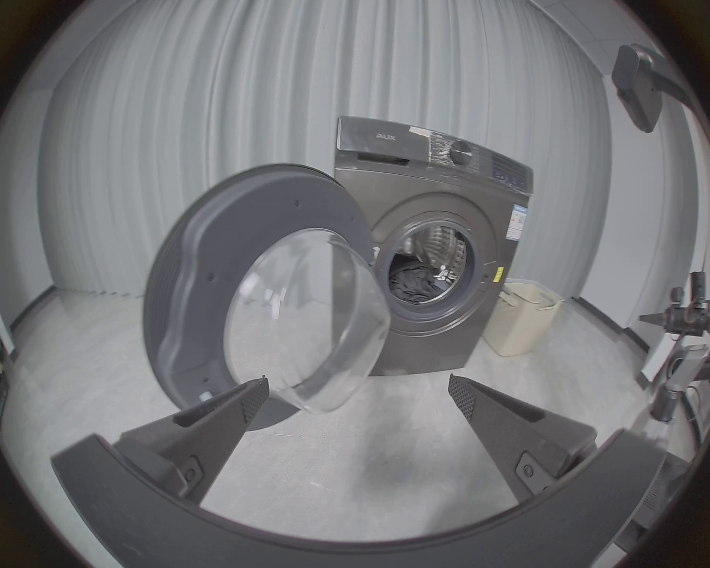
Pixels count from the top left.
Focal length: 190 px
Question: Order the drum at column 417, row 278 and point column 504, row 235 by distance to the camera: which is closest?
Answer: point column 504, row 235

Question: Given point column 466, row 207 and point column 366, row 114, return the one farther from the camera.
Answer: point column 366, row 114

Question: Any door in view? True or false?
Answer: true

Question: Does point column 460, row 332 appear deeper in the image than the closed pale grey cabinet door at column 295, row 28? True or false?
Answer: closed pale grey cabinet door not visible

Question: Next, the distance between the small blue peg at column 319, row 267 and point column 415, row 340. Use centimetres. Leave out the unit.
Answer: not visible

